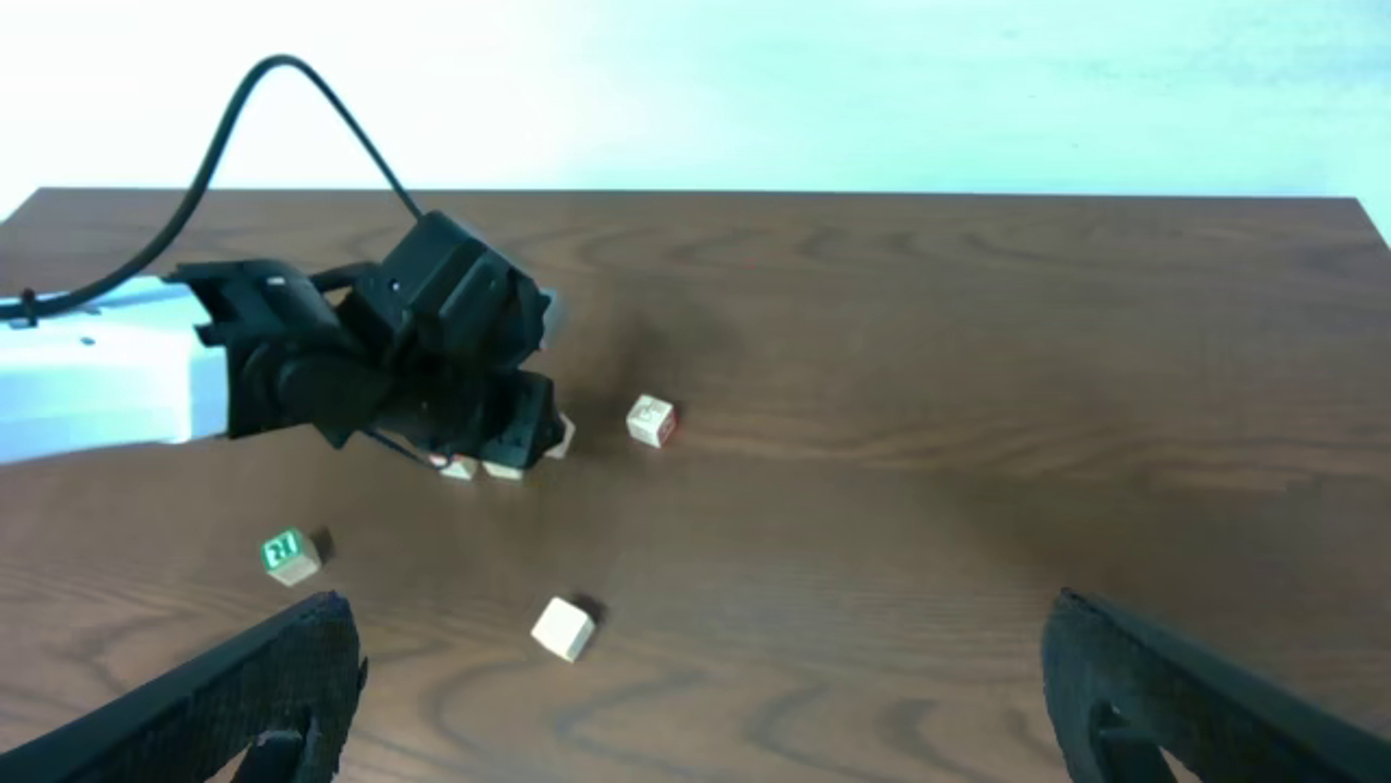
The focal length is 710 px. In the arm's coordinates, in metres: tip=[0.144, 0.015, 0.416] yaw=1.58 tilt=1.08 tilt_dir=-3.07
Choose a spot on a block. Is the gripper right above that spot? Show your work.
Block: pixel (561, 631)
Where the gripper would land: below the image
Gap right in the image ≈ -0.140 m
Gap up in the image ≈ 0.136 m
Image right, in the arm's axes = (cos(yaw), sin(yaw)) = (cos(1.58), sin(1.58)) = (-0.009, 1.000)
Image up, in the arm's axes = (-sin(yaw), cos(yaw)) = (-1.000, -0.009)
Move = gap right × image right + gap up × image up = -0.140 × (-0.009, 1.000) + 0.136 × (-1.000, -0.009) = (-0.135, -0.141) m
New position = tip + move = (0.144, 0.015) + (-0.135, -0.141) = (0.009, -0.126) m
Length of the move = √((-0.135)² + (-0.141)²) = 0.195 m
Lined up (within 0.02 m)? 0.195 ≥ 0.02, so no
